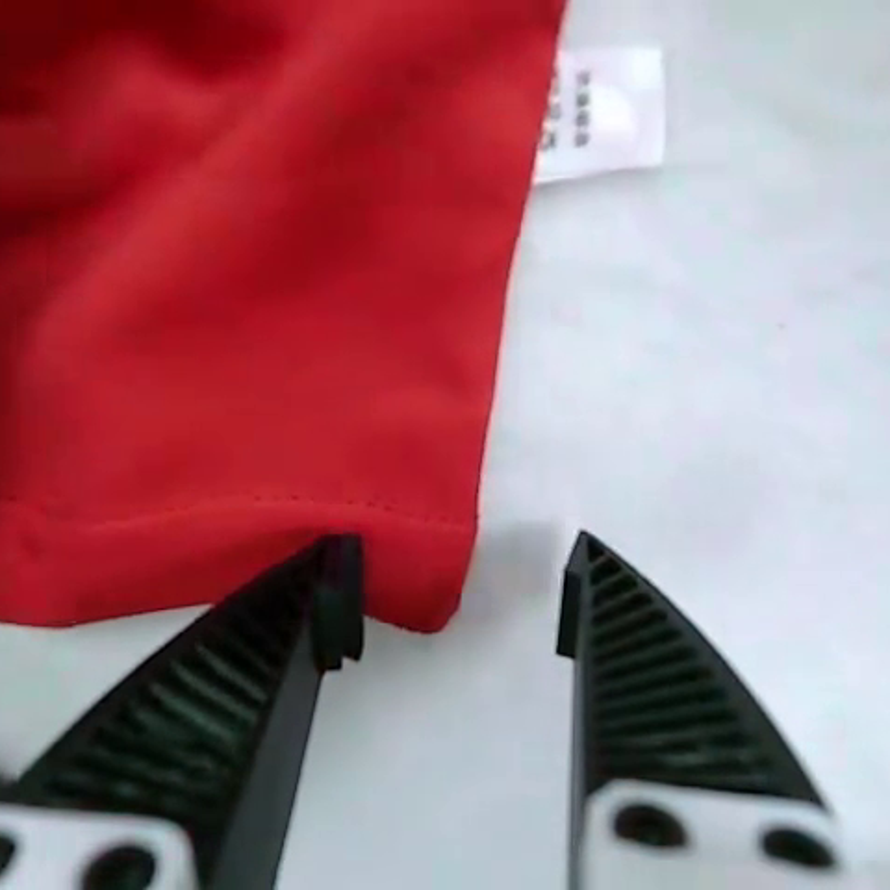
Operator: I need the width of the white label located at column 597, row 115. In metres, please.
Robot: That'd be about 0.015 m.
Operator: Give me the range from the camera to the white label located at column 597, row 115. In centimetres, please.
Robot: Roughly 10.7 cm.
